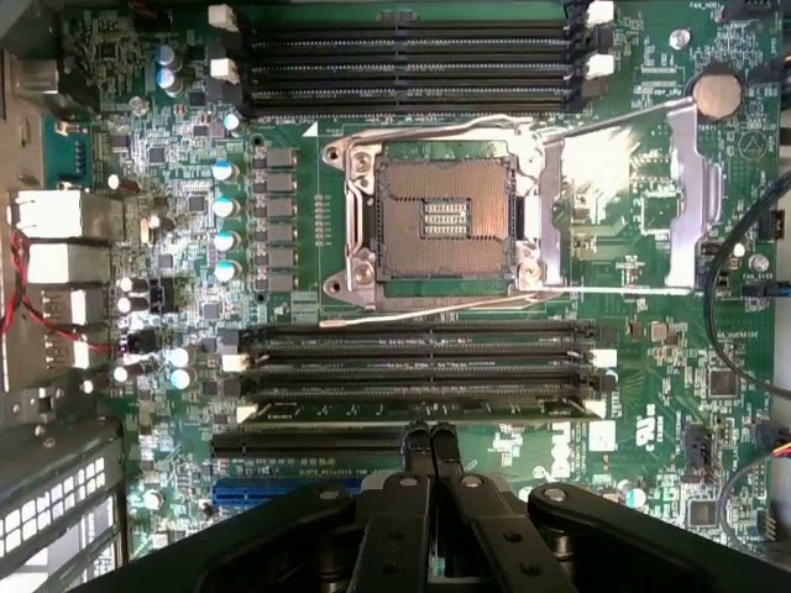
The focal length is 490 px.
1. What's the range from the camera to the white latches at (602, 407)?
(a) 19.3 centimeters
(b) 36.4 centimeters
a
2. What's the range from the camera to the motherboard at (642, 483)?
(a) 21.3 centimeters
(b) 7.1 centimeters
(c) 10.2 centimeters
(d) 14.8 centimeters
a
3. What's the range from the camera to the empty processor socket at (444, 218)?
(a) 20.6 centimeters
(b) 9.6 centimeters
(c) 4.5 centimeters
a
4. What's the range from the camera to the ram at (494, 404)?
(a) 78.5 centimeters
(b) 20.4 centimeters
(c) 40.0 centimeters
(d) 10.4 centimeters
b
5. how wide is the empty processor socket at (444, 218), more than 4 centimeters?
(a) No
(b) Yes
b
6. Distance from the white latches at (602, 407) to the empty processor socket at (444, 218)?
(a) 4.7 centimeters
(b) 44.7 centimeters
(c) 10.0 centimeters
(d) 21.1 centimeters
c
